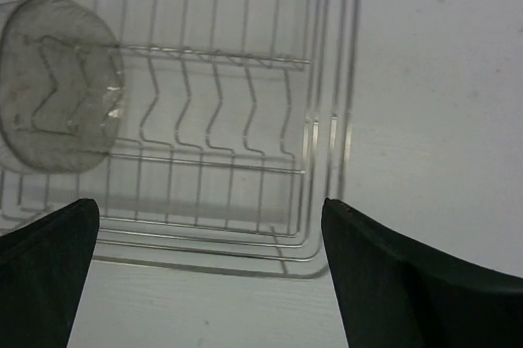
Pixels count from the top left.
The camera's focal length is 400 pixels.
The dish rack near (x=213, y=2): how far in front of the fingers, along the direction the hand points in cm? Digits only.
30.5
